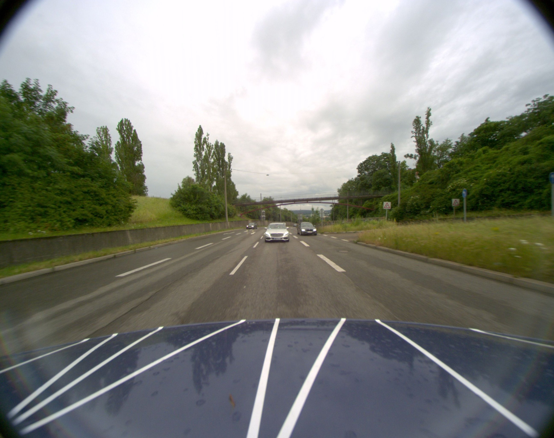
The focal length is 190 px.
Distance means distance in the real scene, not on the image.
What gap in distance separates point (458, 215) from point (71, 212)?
38.6 metres

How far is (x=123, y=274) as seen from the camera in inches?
266

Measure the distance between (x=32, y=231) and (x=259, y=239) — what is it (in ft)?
43.8

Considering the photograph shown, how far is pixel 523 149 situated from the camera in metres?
23.6

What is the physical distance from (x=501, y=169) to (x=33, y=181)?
4047 centimetres

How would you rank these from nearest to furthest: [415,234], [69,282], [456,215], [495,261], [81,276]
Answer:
[495,261]
[69,282]
[81,276]
[415,234]
[456,215]

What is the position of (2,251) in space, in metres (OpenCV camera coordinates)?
(-9.50, 1.05, 6.70)

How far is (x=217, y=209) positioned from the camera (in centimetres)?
3260

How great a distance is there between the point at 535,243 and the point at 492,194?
24.7 metres

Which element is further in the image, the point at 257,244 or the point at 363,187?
the point at 363,187

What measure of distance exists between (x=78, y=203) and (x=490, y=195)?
36877 mm

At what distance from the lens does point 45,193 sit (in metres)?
10.1

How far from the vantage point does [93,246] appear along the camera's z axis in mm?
10110

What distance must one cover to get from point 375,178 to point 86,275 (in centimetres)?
6453

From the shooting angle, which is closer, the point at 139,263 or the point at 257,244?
the point at 139,263

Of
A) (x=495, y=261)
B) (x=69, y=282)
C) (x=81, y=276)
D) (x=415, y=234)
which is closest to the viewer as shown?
(x=495, y=261)

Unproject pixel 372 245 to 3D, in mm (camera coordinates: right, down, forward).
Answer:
(5304, 1370, 10902)

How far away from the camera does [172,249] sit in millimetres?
12856

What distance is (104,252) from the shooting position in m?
10.0

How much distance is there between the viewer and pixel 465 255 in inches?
204

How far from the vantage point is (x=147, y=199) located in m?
28.8

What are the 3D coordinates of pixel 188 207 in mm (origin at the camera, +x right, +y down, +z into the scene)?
(-11853, -1723, 25621)

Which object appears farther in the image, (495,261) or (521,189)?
(521,189)
